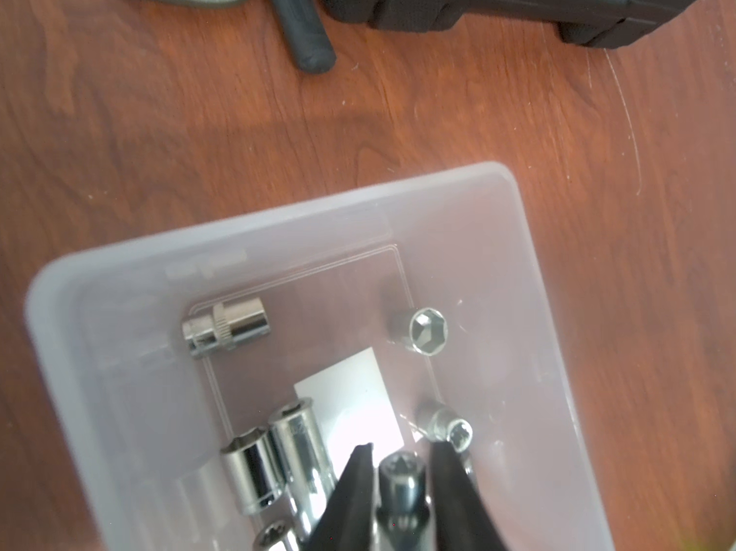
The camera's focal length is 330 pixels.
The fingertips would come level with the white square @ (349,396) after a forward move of 0.04 m.
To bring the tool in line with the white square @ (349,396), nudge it left.
